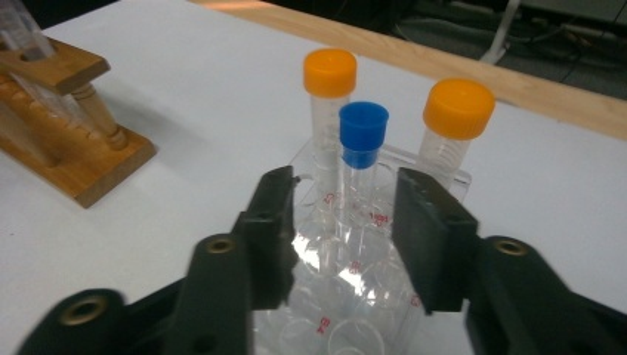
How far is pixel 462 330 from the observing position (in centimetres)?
16.9

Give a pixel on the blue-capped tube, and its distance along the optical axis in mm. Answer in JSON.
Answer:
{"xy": [363, 151], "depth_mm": 108}

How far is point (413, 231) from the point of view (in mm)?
86

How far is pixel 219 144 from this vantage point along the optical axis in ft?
0.893

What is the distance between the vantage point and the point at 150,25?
1.418ft

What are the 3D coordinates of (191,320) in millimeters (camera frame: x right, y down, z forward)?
(-19, 22, 50)

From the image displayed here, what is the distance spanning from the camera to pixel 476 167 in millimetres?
242

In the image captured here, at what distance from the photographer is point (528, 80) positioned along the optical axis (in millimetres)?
349

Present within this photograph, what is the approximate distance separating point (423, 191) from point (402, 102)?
0.231 metres

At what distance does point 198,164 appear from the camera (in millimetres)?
256

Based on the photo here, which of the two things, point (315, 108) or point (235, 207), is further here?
point (235, 207)

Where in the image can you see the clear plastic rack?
(348, 296)

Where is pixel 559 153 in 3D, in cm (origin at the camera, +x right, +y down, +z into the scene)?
(19.2, -1.9, 24.8)

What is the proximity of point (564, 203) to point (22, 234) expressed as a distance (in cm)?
37.1

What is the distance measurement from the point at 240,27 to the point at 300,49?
0.104 meters

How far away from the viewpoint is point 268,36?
398 mm

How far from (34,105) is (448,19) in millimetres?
1964

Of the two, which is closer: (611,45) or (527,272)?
(527,272)

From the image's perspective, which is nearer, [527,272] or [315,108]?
[527,272]
